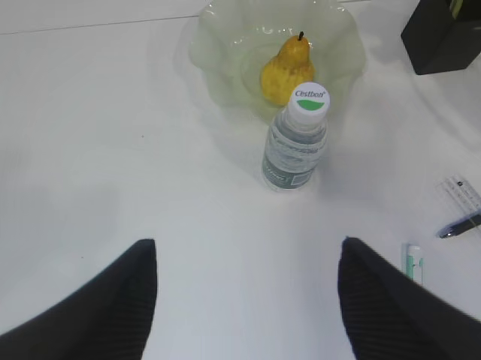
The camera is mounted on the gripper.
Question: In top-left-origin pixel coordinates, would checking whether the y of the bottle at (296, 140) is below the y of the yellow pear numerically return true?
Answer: No.

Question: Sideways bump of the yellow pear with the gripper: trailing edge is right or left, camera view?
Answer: Left.

